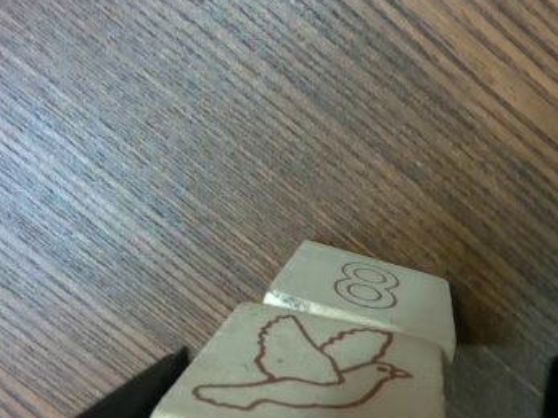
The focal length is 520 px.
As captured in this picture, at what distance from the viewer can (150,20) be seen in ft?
0.355

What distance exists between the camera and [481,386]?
0.108 m

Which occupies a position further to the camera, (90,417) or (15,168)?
(15,168)

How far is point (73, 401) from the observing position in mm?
136

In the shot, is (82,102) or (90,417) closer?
(90,417)

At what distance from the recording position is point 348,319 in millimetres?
81

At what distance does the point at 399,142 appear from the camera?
100mm

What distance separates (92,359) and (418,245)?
3.20 inches

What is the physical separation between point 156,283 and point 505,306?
7.6 cm

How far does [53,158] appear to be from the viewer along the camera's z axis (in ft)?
0.399

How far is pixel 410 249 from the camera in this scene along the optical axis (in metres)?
0.105

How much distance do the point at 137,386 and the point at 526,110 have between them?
8.2 cm

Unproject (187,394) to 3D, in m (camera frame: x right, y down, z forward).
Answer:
(-0.010, 0.021, 0.061)

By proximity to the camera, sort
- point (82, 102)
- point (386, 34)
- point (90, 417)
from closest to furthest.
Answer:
point (90, 417) < point (386, 34) < point (82, 102)

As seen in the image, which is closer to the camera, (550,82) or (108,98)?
(550,82)

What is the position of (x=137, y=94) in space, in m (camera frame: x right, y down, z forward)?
(-0.028, -0.024, 0.113)

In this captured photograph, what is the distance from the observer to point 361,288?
0.091 meters

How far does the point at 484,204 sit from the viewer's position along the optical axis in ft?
0.323

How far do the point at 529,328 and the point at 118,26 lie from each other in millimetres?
104

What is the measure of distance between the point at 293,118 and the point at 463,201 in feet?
0.124

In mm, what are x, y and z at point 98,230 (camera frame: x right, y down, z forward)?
(-39, 5, 123)

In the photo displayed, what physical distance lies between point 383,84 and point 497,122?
0.023 meters

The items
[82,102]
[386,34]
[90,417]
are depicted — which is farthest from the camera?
[82,102]
